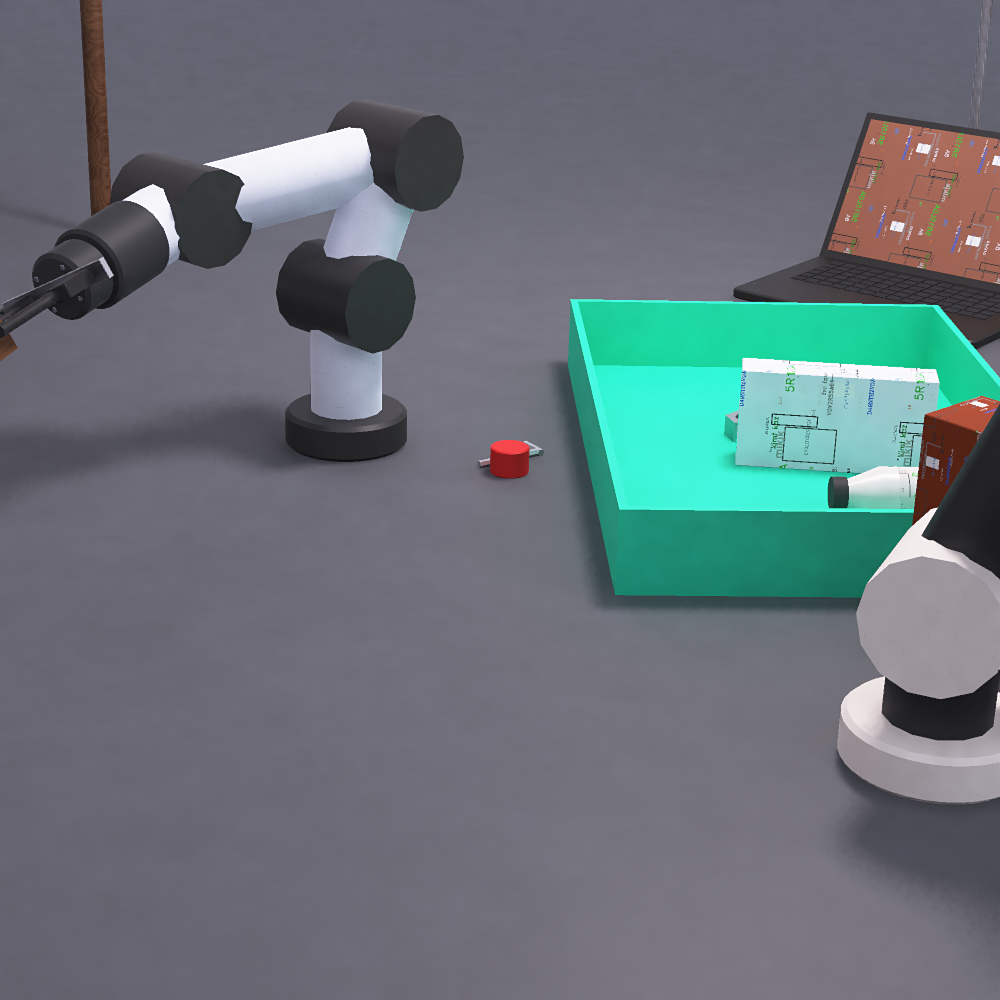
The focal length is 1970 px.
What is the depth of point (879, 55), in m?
4.190
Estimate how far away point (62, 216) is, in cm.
271.0
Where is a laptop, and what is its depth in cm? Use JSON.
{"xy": [909, 228], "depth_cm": 250.8}
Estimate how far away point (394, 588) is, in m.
1.594
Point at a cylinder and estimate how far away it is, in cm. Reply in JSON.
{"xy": [509, 459], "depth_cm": 181.9}
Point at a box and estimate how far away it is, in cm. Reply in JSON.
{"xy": [832, 415], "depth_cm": 183.6}
